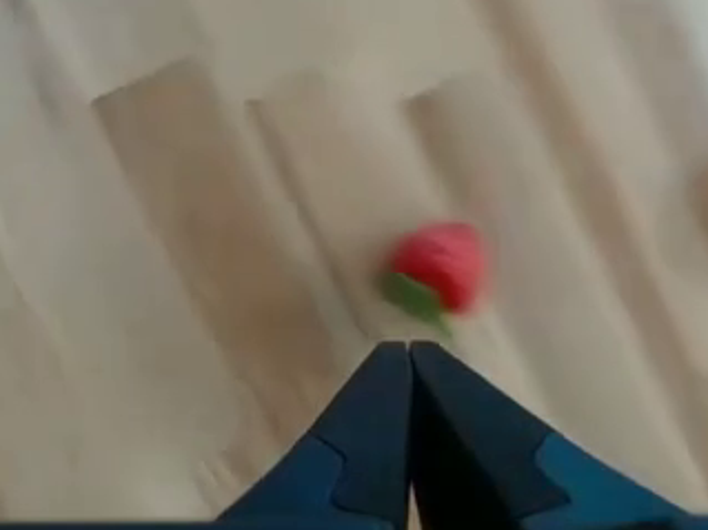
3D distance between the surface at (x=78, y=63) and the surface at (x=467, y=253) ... 14.0 cm.
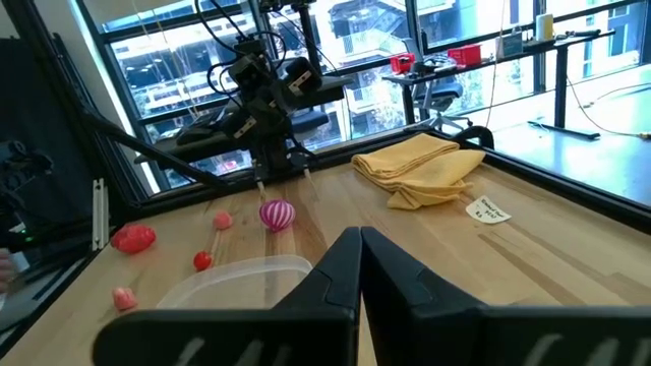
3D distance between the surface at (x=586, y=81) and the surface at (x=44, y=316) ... 511.9 cm.
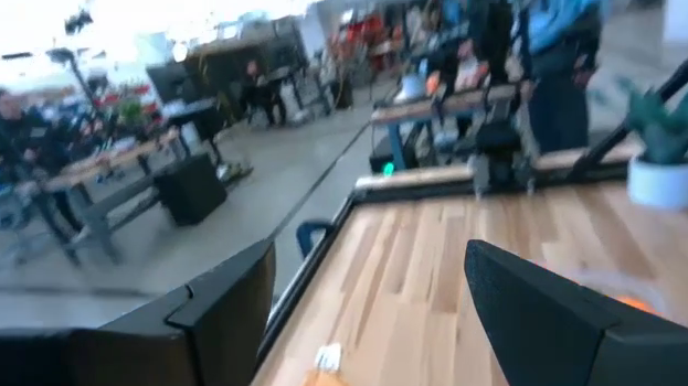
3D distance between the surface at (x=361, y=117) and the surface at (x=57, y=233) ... 377.6 cm.
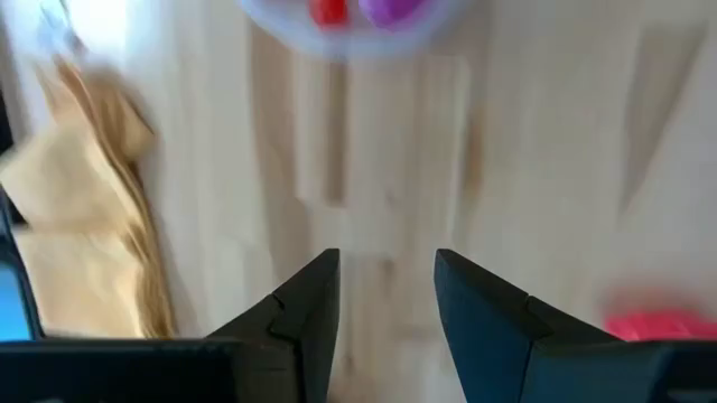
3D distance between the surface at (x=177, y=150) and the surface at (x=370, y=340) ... 25.1 cm.
